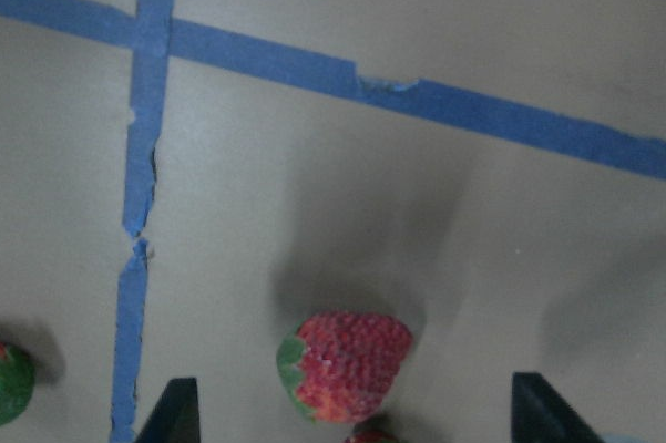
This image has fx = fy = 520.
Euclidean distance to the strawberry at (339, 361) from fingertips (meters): 0.027
